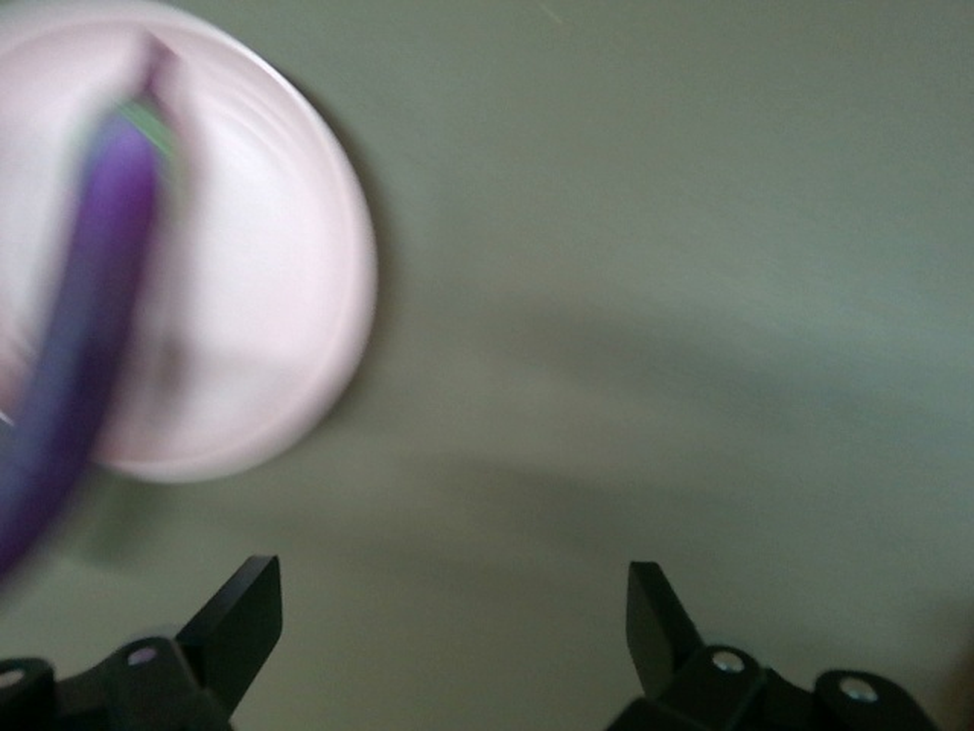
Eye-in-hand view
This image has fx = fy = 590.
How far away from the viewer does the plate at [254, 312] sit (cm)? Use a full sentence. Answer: Along the camera's viewing axis, the plate is 26.7 centimeters out.
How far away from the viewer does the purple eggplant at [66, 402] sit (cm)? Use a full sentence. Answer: Along the camera's viewing axis, the purple eggplant is 22.2 centimeters out.
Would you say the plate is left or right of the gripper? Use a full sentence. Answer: To line up with the plate, the gripper must shift left.
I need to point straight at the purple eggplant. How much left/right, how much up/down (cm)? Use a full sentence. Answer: Pointing the fingers straight at the purple eggplant calls for a shift of 15.1 centimeters left and 4.5 centimeters up.
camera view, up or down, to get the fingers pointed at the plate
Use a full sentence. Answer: For pointing at the plate, the required shift in the wrist image is up.
